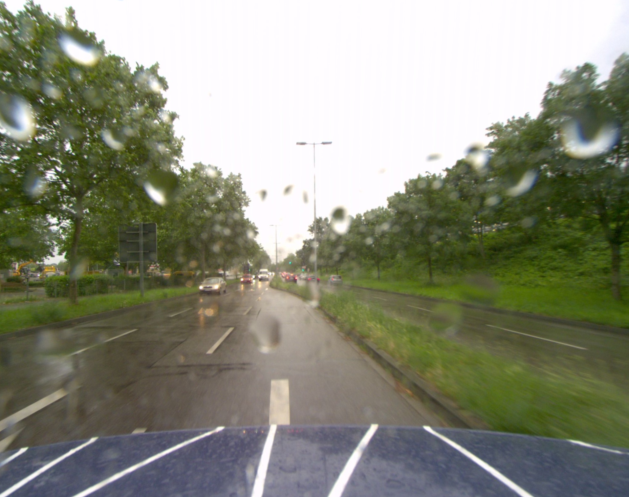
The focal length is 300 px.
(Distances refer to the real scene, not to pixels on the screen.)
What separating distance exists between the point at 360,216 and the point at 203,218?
71.7 feet

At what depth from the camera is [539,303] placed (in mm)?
14621

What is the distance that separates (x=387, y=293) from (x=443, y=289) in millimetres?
4217

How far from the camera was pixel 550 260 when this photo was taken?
989 inches

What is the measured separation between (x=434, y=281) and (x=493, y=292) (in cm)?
873

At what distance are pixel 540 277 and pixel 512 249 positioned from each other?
29.1ft

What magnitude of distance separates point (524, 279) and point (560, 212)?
11429 mm

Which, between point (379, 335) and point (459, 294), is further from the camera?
point (459, 294)

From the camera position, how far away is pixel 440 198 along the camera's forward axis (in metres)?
26.7

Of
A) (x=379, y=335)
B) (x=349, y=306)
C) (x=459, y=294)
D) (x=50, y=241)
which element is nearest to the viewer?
(x=379, y=335)

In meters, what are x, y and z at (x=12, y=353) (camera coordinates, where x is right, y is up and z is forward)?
(-7.09, -2.43, 5.91)

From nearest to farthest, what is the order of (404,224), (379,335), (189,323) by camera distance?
1. (379,335)
2. (189,323)
3. (404,224)

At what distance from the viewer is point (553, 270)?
24.0 metres

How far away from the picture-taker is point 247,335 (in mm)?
7999

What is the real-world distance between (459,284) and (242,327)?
80.5 feet

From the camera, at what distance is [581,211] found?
14285mm

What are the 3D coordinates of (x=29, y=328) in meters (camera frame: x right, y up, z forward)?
(-8.86, -2.44, 7.93)

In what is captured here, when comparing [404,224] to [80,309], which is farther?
[404,224]

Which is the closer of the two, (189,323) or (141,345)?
(141,345)

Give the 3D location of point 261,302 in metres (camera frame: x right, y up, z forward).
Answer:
(-3.24, -3.20, 17.14)

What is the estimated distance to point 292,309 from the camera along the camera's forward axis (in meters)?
13.7

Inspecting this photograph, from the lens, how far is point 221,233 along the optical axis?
33393 millimetres

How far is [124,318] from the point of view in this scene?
12.7m
